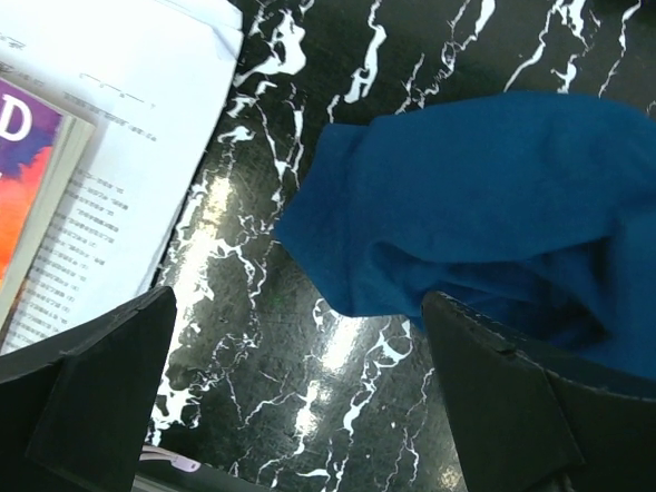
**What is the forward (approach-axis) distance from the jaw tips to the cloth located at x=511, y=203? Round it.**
That'd be 8 centimeters.

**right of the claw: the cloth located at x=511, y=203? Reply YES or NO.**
YES

